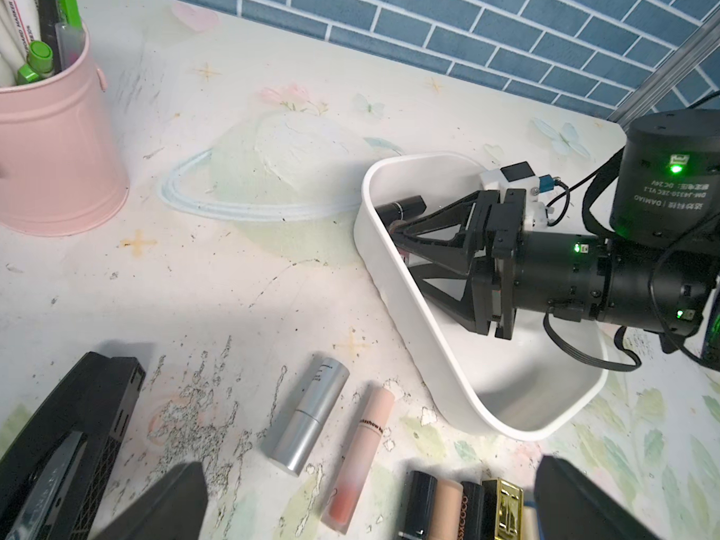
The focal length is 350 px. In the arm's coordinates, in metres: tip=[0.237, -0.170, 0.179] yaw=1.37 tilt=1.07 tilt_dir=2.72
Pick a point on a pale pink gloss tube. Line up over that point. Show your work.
Pale pink gloss tube: pixel (350, 481)
Going straight down, the gripper lands at: (269, 490)
Offset right in the image ≈ 0.051 m
Offset up in the image ≈ 0.004 m
Image right, in the arm's axes = (cos(yaw), sin(yaw)) = (cos(1.37), sin(1.37)) = (0.199, 0.980)
Image up, in the arm's axes = (-sin(yaw), cos(yaw)) = (-0.980, 0.199)
Move = offset right × image right + offset up × image up = 0.051 × (0.199, 0.980) + 0.004 × (-0.980, 0.199) = (0.006, 0.051) m
Goal = tip + move = (0.237, -0.170) + (0.006, 0.051) = (0.243, -0.119) m
Distance to move = √(0.006² + 0.051²) = 0.051 m
Lined up to begin with (within 0.02 m)? 0.051 ≥ 0.02, so no
